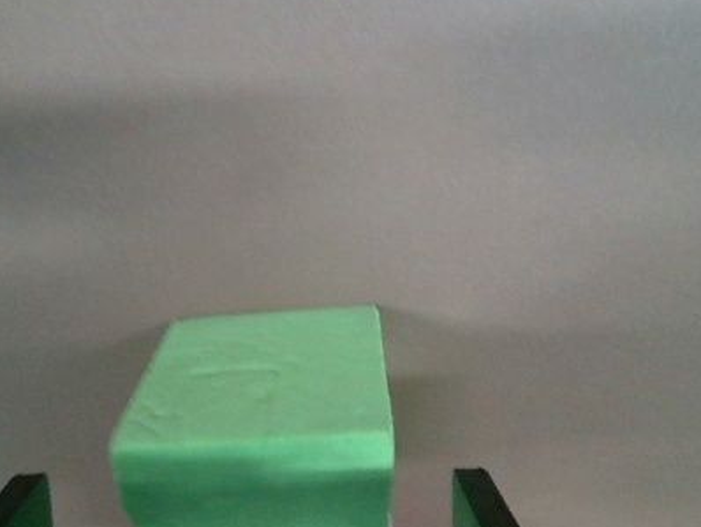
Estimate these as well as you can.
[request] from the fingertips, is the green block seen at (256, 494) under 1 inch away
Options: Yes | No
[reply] No
